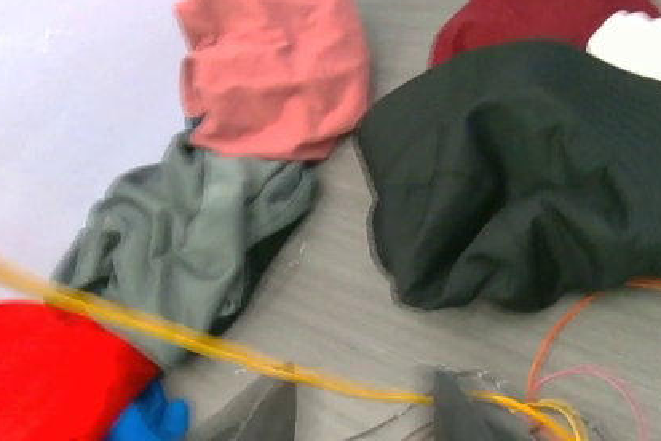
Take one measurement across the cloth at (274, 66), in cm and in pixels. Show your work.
True size ≈ 17.1 cm
Edge pixels: (182, 71), (367, 62)
Size in pixels = √((367 - 182)² + (71 - 62)²) = 185 px
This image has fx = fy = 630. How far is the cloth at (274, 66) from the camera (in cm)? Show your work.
Depth = focal length × true size / size in pixels = 630 × 17.1 / 185 = 58.2 cm
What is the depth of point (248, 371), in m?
0.48
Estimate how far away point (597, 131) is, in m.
0.37
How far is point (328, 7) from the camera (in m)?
0.58
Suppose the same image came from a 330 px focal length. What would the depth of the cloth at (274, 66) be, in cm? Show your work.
Depth = focal length × true size / size in pixels = 330 × 17.1 / 185 = 30.5 cm
